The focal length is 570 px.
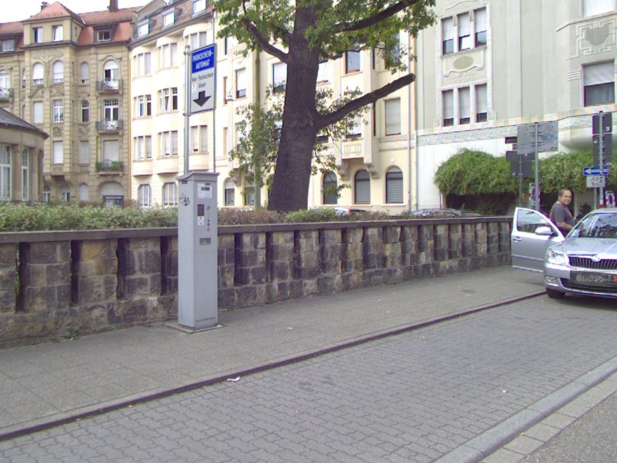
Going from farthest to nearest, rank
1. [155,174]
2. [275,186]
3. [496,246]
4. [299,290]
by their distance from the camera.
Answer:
1. [155,174]
2. [275,186]
3. [496,246]
4. [299,290]

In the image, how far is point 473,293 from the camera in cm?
954

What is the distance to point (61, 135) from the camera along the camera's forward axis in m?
49.0

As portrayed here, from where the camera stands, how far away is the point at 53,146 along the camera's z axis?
49294 mm

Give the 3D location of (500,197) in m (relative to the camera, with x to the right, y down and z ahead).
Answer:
(8.78, -1.57, 28.49)

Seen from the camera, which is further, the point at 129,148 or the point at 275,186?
the point at 129,148

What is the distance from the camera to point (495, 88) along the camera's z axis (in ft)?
94.9

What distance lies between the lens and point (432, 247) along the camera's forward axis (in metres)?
11.6

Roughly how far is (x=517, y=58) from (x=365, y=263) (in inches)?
857

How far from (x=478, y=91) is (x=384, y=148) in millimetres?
5725

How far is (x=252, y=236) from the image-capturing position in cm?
782

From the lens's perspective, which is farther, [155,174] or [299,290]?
[155,174]

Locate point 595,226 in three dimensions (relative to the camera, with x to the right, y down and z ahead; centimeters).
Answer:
(503, -13, 1129)

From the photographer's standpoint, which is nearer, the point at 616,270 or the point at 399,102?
the point at 616,270

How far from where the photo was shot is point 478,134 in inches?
1163

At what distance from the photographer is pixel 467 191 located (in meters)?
28.6

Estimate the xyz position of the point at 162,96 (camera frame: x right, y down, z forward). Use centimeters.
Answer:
(-1198, -1067, 4517)

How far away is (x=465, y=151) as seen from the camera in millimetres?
29747

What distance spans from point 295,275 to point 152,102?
42150 millimetres

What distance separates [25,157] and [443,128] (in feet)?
69.3

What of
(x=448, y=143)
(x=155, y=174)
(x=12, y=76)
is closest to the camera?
(x=448, y=143)

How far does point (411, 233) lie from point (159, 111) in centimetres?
3869

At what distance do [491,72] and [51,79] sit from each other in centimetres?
3858
